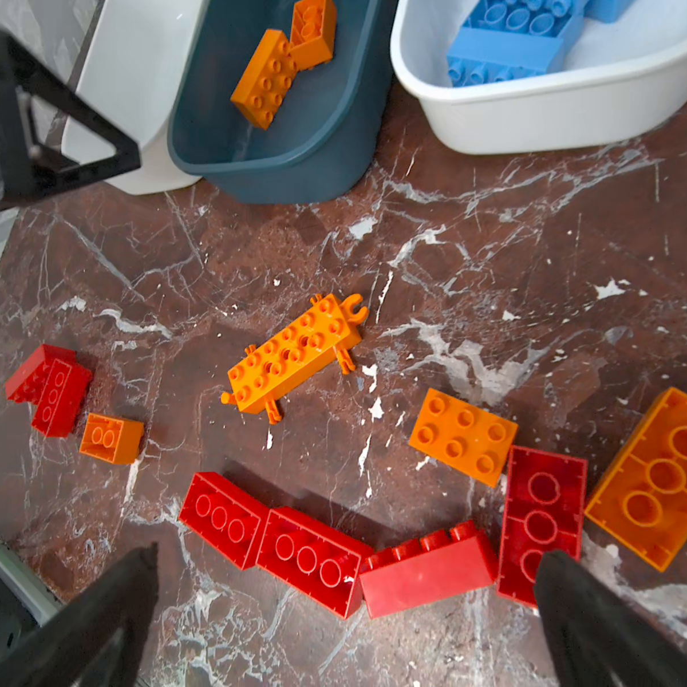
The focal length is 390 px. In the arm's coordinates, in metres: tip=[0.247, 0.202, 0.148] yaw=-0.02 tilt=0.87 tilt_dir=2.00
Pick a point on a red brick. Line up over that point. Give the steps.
Red brick: at (430, 574)
Spot straight below the gripper: (452, 513)
Offset right in the image ≈ -0.006 m
Offset up in the image ≈ -0.023 m
Image right, in the arm's axes = (cos(yaw), sin(yaw)) = (cos(-0.02), sin(-0.02)) = (1.000, -0.020)
Image up, in the arm's axes = (-sin(yaw), cos(yaw)) = (0.020, 1.000)
Move = offset right × image right + offset up × image up = -0.006 × (1.000, -0.020) + (-0.023) × (0.020, 1.000) = (-0.006, -0.023) m
Target = tip + move = (0.247, 0.202) + (-0.006, -0.023) = (0.241, 0.179) m
Length of the move = √((-0.006)² + (-0.023)²) = 0.024 m
Lined up before the move (within 0.02 m)? 0.024 ≥ 0.02, so no
